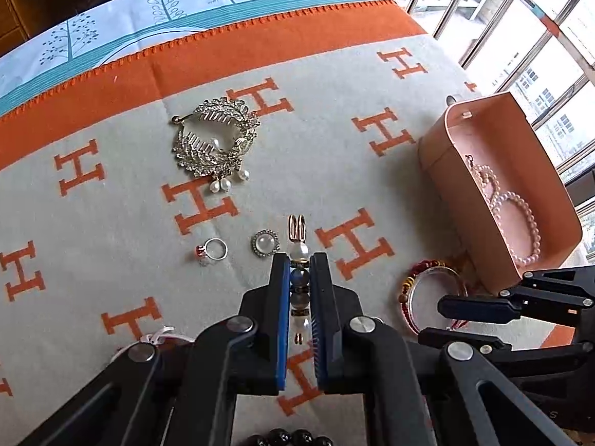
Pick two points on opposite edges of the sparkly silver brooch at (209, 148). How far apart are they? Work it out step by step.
Real size: about 7.5 cm
Edge pixels: (178, 164), (259, 124)
Size in the image = sqrt((259 - 178)^2 + (164 - 124)^2) = 90 px
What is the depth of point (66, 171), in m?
0.223
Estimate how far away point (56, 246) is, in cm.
19.7
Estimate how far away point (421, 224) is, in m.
0.247
